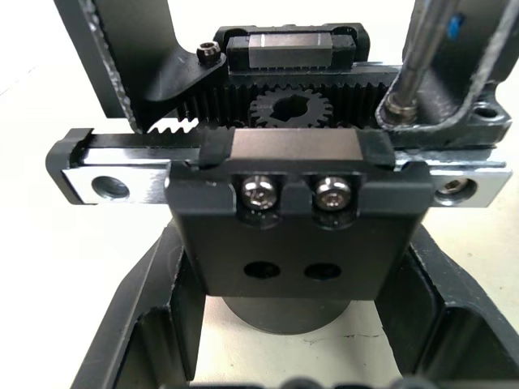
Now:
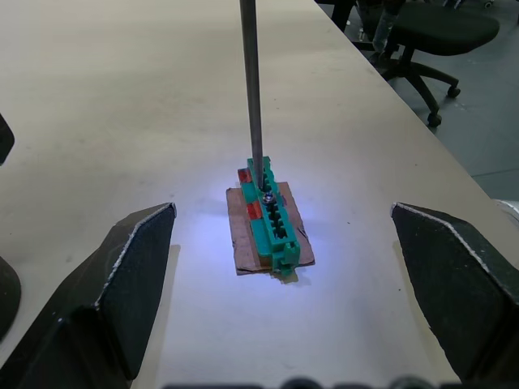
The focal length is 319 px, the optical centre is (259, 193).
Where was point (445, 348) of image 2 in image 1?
on the gripper
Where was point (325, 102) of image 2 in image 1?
out of view
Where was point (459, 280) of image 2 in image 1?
on the gripper
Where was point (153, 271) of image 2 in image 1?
on the gripper
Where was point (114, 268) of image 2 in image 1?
on the gripper
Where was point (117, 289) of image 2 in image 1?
on the gripper
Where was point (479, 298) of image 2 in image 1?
on the gripper
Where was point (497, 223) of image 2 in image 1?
out of view
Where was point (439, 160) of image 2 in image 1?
out of view
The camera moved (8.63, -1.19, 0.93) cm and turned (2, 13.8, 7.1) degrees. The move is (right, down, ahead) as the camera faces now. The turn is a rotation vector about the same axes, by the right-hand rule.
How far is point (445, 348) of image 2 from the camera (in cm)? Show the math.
Match in image 1: it moves with the camera, so can't triangulate
Depth by eye ≈ 7.3 cm
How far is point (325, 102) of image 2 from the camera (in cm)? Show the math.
Match in image 1: out of view, so can't triangulate
Depth by eye ≈ 19.6 cm
